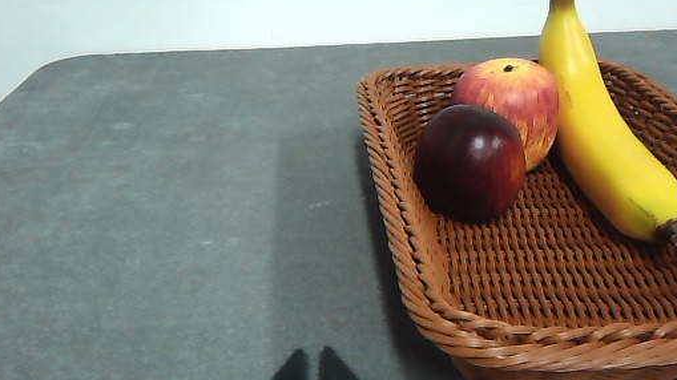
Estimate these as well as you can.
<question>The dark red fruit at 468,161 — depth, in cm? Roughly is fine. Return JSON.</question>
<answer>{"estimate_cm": 33}</answer>
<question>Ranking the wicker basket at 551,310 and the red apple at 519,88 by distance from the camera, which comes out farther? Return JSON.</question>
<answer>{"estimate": "red apple"}</answer>
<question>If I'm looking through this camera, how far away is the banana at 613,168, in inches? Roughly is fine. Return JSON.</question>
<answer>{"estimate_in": 13}</answer>
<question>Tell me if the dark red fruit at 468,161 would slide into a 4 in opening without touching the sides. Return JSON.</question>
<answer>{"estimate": true}</answer>
